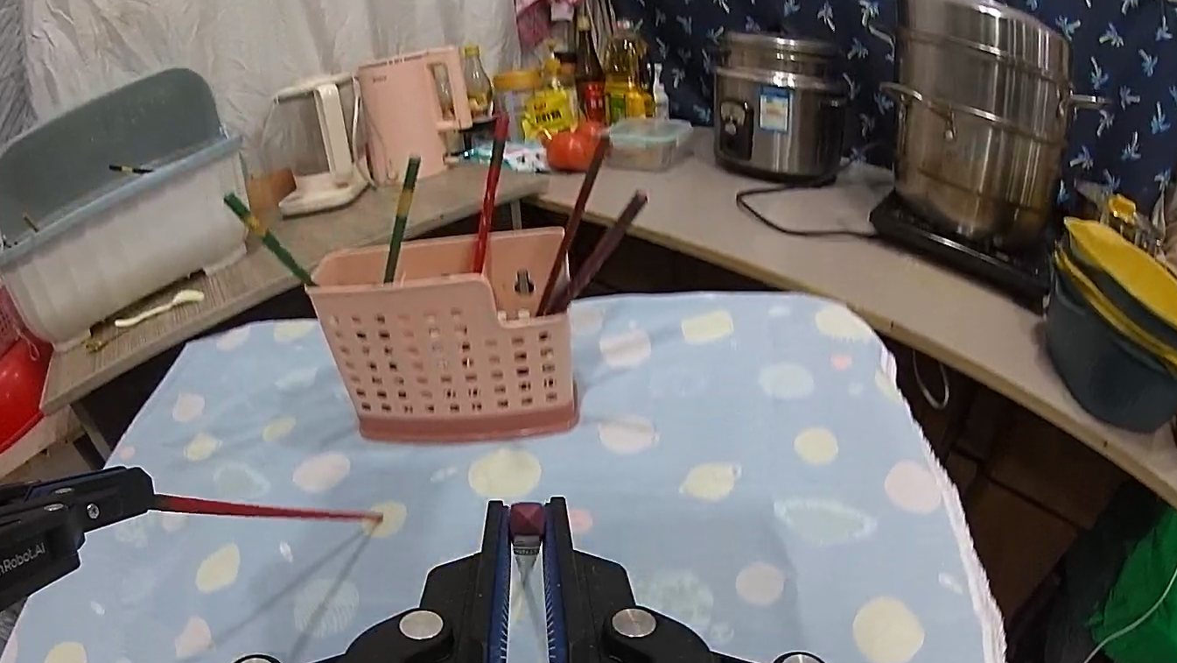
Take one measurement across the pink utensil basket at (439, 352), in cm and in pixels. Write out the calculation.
Physical size: about 16.0 cm
Edges: (433, 239), (452, 441)
Apparent size = sqrt((452 - 433)^2 + (441 - 239)^2) = 203 px
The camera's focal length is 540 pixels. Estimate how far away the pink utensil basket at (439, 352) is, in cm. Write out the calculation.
Depth = focal length * physical size / apparent size = 540 * 16.0 / 203 = 42.6 cm
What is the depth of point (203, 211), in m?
0.608
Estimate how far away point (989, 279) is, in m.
0.513
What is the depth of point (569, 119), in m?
0.983
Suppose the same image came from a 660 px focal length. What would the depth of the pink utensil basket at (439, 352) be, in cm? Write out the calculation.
Depth = focal length * physical size / apparent size = 660 * 16.0 / 203 = 52.0 cm
